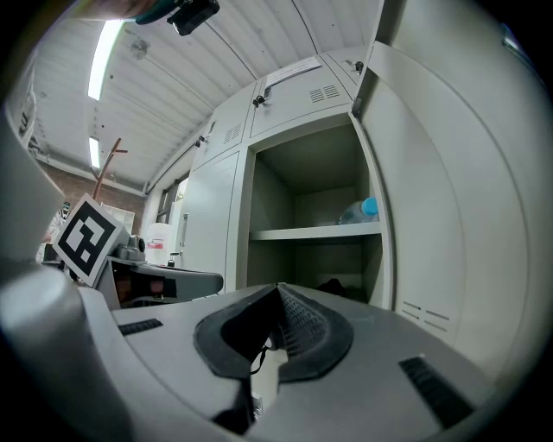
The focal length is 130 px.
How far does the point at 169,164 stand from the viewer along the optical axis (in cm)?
213.5

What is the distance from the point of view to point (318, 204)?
600 millimetres

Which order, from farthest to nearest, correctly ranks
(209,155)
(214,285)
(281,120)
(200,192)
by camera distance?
(209,155)
(200,192)
(281,120)
(214,285)

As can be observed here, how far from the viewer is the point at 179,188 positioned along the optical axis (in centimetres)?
248.6

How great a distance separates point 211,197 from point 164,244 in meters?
1.295

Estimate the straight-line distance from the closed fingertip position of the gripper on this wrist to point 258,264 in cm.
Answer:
23.7

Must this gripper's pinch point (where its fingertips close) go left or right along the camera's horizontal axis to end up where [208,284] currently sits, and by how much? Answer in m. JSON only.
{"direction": "left", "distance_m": 0.063}

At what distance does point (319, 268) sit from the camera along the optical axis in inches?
21.11

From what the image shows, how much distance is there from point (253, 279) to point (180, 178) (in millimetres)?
3265

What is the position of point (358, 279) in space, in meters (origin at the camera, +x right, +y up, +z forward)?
(0.325, -0.244, 0.452)

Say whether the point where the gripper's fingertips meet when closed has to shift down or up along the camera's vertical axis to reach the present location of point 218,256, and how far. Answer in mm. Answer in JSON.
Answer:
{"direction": "down", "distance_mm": 29}

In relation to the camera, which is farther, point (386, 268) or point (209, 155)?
point (209, 155)

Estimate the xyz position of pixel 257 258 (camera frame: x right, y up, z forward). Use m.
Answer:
(-0.052, -0.103, 0.331)

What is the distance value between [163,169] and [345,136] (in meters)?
3.484

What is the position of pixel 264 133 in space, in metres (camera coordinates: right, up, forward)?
(-0.032, 0.210, 0.284)

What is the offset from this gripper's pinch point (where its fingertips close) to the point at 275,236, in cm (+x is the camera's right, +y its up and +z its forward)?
(0.2, 1.6, 16.4)

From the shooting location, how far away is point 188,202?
39.2cm

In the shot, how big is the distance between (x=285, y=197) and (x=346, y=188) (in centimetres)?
28.4

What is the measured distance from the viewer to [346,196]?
1.789ft

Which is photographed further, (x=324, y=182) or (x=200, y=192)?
(x=324, y=182)

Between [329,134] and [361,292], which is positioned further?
[361,292]

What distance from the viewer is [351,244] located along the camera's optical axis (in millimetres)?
498

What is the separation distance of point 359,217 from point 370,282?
221mm

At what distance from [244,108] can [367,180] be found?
47.1 centimetres

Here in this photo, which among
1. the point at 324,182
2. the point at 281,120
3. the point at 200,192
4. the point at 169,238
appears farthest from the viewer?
the point at 169,238

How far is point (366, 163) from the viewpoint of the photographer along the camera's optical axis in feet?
0.795

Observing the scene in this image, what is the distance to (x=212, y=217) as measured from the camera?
0.996ft
